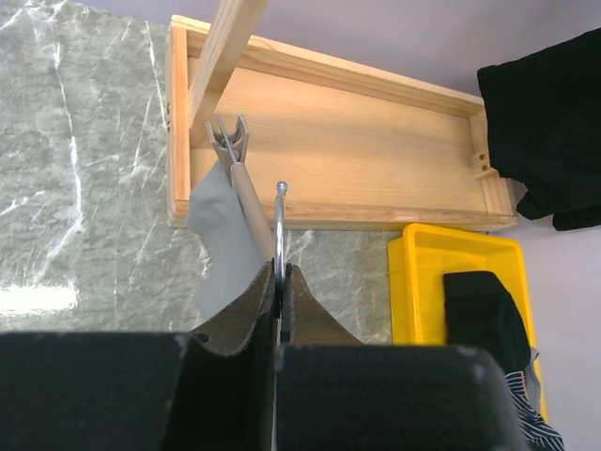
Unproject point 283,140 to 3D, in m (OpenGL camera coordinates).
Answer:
(-0.022, 0.118, -0.499)

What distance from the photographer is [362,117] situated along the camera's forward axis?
22.68 inches

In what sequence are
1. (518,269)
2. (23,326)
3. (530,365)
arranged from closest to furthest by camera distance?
1. (23,326)
2. (530,365)
3. (518,269)

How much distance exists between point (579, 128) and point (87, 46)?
616mm

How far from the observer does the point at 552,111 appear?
0.49 metres

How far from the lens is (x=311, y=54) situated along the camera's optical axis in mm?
497

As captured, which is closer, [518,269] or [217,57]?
[217,57]

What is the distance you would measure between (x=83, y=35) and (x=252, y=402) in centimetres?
49.2

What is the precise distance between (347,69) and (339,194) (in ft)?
0.59

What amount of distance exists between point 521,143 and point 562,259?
220 millimetres

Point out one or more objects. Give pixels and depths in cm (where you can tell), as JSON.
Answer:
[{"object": "base tray", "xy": [357, 132], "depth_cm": 56.5}, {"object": "underwear", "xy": [218, 221]}]

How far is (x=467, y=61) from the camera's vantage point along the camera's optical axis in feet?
1.96

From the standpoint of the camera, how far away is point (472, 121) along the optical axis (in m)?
0.70

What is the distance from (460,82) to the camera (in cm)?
65.0

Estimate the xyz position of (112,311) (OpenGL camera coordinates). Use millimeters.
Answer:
(-187, -83, -365)

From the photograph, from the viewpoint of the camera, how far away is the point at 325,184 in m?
0.51

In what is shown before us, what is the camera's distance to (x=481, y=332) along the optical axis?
0.52 meters

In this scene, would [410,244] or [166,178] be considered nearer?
[166,178]
